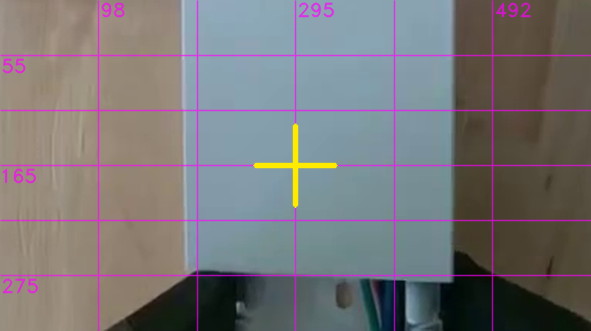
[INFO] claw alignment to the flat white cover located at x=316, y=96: left 0.005 m, up 0.041 m
